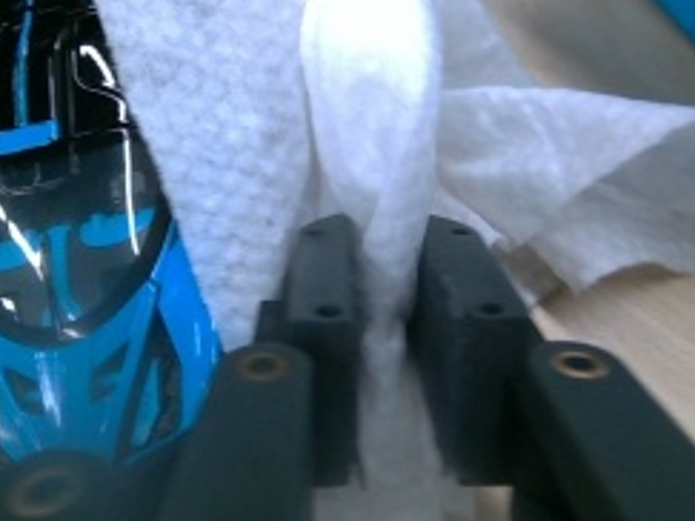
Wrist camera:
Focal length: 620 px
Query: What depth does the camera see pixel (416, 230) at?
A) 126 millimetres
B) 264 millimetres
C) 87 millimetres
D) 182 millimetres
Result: C
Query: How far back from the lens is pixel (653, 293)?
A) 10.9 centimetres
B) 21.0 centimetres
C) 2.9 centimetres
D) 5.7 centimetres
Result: A
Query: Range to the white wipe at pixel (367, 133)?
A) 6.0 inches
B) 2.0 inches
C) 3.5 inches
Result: C
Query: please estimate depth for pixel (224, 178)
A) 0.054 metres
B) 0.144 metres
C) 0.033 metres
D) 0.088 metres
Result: D
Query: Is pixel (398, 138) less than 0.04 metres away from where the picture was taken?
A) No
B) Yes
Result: A
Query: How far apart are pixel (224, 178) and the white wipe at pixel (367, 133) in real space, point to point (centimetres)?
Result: 2.1 centimetres
